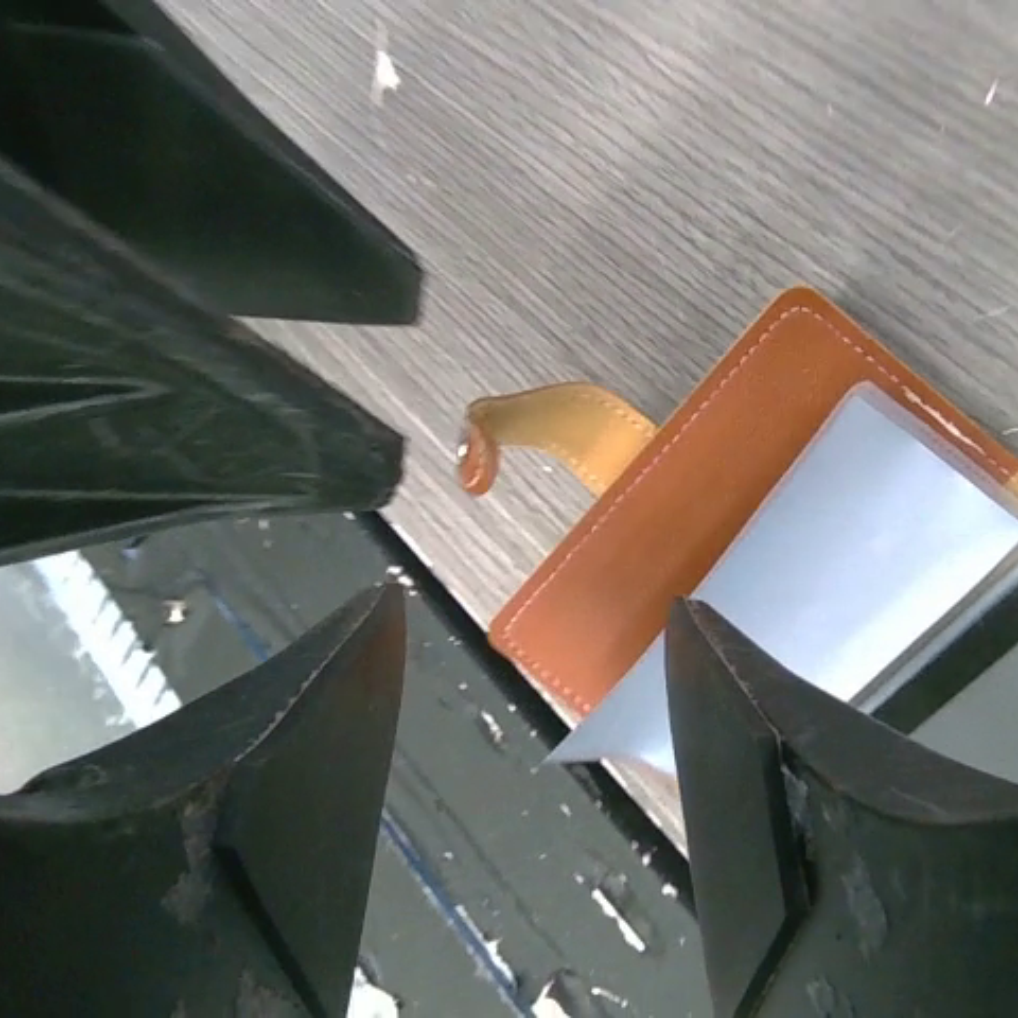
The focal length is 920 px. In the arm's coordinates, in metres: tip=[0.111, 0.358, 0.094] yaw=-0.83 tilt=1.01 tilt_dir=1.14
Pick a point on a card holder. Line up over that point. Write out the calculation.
Card holder: pixel (686, 478)
Where the gripper would land: (654, 595)
Offset right in the image ≈ 0.007 m
Offset up in the image ≈ 0.024 m
Image right, in the arm's axes = (cos(yaw), sin(yaw)) = (cos(-0.83), sin(-0.83)) = (0.675, -0.738)
Image up, in the arm's axes = (-sin(yaw), cos(yaw)) = (0.738, 0.675)
Move = offset right * image right + offset up * image up = 0.007 * (0.675, -0.738) + 0.024 * (0.738, 0.675) = (0.022, 0.011) m
Target = tip + move = (0.111, 0.358) + (0.022, 0.011) = (0.133, 0.369) m
Length of the move = sqrt(0.022^2 + 0.011^2) = 0.025 m
Lined up already (within 0.02 m)? 0.025 >= 0.02, so no
